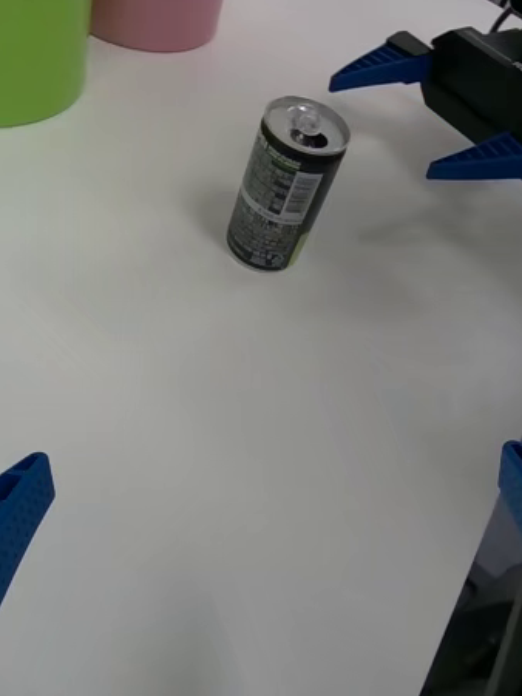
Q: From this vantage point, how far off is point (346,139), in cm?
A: 33.9 centimeters.
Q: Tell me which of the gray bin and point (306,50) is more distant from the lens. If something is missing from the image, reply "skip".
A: skip
